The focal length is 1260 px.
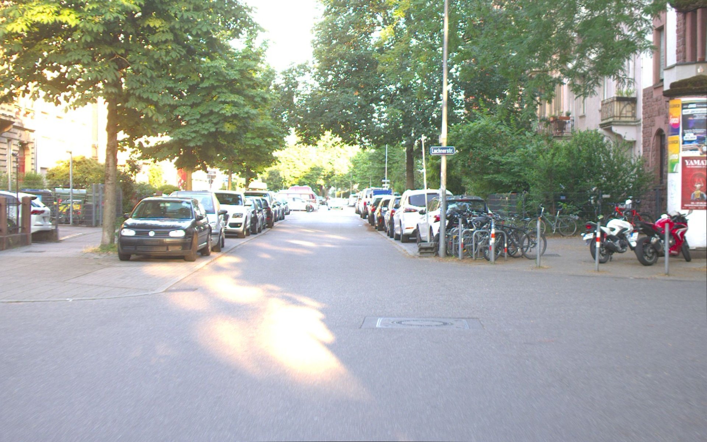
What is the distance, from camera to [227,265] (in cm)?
2613

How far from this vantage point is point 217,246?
3089cm

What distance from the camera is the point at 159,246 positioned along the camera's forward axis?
91.7ft

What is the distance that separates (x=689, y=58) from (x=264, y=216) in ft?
53.9

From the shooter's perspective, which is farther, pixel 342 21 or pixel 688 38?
pixel 342 21

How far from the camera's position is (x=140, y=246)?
28032 millimetres

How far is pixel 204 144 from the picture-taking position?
158 feet

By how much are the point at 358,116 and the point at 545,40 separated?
28.2m

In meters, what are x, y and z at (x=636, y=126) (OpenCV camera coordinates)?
(11.13, -3.49, 49.28)

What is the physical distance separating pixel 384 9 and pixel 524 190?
46.6 feet

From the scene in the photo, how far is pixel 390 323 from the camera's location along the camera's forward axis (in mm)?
13750

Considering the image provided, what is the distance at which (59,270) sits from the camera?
24231mm

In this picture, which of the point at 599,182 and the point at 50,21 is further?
the point at 599,182

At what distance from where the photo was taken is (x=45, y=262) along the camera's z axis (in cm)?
2655

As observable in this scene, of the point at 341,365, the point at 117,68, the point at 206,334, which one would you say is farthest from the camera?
the point at 117,68

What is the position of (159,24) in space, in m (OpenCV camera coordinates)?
(-4.50, -4.49, 29.65)

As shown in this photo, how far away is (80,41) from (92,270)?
10333 mm

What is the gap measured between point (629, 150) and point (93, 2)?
21.5 m

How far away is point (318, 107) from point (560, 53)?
27009 millimetres

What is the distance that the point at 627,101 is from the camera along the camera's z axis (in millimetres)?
49308

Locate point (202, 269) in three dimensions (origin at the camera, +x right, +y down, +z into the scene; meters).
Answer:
(-2.92, 1.04, 24.83)

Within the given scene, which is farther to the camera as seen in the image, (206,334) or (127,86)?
(127,86)

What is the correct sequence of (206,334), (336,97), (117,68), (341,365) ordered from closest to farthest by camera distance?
(341,365)
(206,334)
(117,68)
(336,97)
